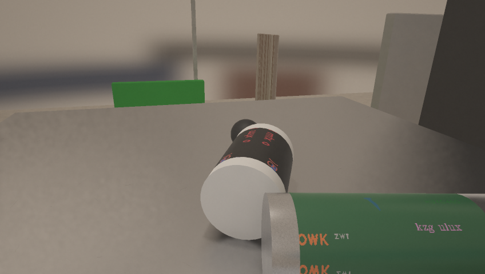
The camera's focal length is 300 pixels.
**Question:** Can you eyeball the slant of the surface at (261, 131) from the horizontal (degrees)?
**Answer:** 1

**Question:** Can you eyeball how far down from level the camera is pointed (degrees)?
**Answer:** 20

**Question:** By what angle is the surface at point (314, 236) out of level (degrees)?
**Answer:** 40

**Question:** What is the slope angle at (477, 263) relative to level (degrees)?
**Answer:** 68

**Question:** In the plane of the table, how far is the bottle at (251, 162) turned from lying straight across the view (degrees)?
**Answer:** 77

